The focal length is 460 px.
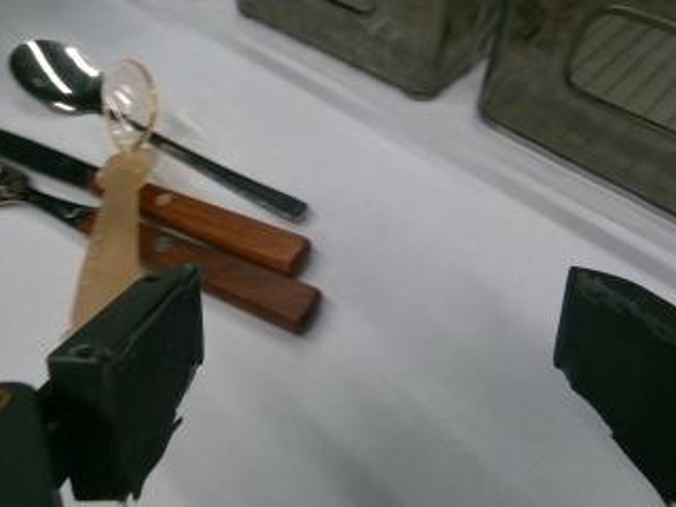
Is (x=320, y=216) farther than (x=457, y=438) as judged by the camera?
Yes

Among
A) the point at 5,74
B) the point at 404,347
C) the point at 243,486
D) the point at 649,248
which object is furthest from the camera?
the point at 5,74

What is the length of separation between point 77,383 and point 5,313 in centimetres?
12.9

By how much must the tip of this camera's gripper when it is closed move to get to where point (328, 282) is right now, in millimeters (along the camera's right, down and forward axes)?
(-11, 4, 52)

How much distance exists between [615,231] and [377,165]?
96 millimetres

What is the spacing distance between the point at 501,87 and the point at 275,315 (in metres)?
0.136

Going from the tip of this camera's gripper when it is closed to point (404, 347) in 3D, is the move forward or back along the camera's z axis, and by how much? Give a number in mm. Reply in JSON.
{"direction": "forward", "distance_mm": 36}

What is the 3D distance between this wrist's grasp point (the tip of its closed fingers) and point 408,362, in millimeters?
45

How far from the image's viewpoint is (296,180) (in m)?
0.194

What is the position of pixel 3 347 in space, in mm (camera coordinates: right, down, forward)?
(-112, 31, 151)

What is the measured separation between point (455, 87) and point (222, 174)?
4.85 inches

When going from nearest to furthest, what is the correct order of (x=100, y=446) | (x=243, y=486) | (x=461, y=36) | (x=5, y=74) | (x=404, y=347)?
(x=100, y=446) → (x=243, y=486) → (x=404, y=347) → (x=461, y=36) → (x=5, y=74)

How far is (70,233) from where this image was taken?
180 mm

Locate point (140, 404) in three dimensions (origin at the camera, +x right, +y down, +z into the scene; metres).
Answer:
(-0.029, 0.022, 0.067)

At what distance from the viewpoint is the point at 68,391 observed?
0.061 metres

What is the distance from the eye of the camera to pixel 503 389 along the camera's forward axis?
0.455 feet

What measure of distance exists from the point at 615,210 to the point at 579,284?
0.115 meters

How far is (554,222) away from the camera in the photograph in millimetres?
177

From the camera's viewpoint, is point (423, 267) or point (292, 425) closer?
point (292, 425)

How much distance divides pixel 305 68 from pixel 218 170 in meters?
0.085

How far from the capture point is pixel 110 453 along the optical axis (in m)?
0.062

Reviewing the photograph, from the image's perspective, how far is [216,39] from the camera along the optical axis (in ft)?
0.872

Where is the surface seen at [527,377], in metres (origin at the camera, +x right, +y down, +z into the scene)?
(0.058, 0.038, 0.141)

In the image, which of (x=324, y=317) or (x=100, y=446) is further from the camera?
(x=324, y=317)

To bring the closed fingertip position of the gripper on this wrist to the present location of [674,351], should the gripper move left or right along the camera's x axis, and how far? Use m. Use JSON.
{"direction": "right", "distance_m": 0.041}

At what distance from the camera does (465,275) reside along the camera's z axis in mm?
164

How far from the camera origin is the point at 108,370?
60 millimetres
